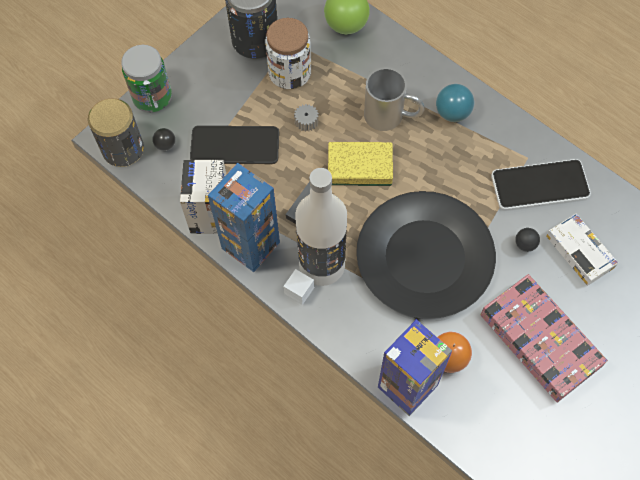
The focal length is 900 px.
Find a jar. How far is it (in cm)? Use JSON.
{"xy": [288, 53], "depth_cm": 154.0}
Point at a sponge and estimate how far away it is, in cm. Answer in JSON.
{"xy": [360, 163], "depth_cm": 154.1}
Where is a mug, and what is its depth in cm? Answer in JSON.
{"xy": [387, 89], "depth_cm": 159.8}
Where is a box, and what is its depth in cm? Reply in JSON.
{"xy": [245, 216], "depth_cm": 131.4}
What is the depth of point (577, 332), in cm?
140.4
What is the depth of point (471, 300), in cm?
145.0
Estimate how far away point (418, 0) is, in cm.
249.7
